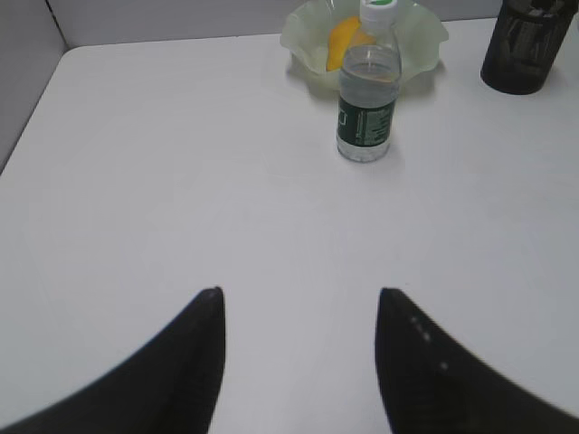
Centering the tool tip on the bottle at (371, 71) calls for a sideways translation of 7.2 centimetres to the right.
The approach-axis offset between the TCP and the bottle at (371, 71) is 33.1 centimetres.
